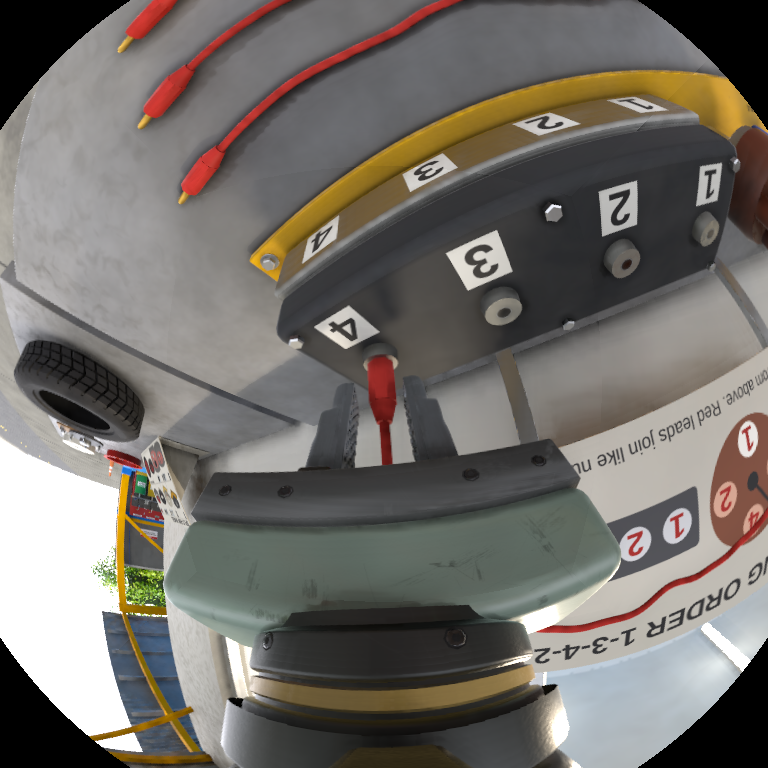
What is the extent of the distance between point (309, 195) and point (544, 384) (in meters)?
0.363

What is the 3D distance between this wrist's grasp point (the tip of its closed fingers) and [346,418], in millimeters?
42

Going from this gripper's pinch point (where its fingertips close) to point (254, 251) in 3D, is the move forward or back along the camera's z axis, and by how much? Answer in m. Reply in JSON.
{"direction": "forward", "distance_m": 0.038}

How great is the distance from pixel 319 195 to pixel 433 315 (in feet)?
0.398

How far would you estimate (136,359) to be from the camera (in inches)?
13.01

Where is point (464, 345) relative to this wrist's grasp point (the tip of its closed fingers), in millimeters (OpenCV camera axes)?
(56, -32, 14)

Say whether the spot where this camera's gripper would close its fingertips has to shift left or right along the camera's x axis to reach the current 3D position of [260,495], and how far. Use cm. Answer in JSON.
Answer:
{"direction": "left", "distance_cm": 3.2}

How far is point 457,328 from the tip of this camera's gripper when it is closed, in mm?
61

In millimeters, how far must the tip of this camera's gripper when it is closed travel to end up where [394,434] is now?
311

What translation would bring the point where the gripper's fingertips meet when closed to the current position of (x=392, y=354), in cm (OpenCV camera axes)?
(0.8, -2.4, 0.7)

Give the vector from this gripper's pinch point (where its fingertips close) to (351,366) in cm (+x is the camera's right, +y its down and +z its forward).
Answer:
(-2.0, -1.8, 2.7)

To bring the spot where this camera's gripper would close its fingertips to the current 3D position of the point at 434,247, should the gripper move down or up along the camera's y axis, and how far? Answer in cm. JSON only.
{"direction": "up", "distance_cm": 6.7}

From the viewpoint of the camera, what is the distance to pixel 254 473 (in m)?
0.077

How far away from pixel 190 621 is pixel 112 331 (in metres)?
1.207

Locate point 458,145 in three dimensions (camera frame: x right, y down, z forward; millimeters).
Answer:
(47, -149, 124)

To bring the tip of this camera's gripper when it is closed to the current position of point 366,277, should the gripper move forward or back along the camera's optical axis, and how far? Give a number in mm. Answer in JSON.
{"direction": "back", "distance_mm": 37}

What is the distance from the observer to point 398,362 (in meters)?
0.191

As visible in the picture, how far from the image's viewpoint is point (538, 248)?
10.9 centimetres

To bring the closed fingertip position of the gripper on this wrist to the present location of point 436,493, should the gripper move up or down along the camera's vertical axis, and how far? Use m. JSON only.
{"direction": "down", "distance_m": 0.021}

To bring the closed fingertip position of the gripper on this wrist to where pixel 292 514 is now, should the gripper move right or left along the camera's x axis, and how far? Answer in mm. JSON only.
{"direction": "left", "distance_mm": 21}
